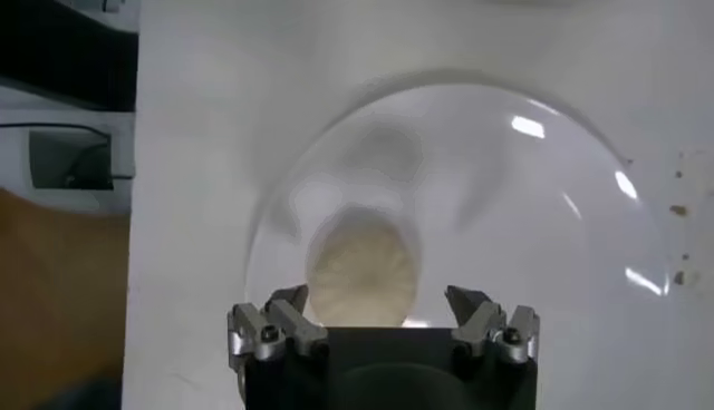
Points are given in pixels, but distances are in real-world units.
How far is the spot at column 243, row 138 away from the spot at column 180, row 192? 6.4 centimetres.
How far is the spot at column 212, row 362 from where the picture was taken? 28.2 centimetres.
Using depth, how far is the spot at column 504, row 283 from the spot at column 690, row 49? 25.7 centimetres.
How much distance separates the camera from the spot at column 428, row 56? 30.0 centimetres.
Where along the depth axis is the spot at column 690, row 49, counting from the camera? 31.4 centimetres.
Let me check the distance from the spot at column 212, row 362 to the spot at column 428, row 56. 29.6 centimetres.
Say the depth of the spot at column 532, row 203. 29.5 centimetres.
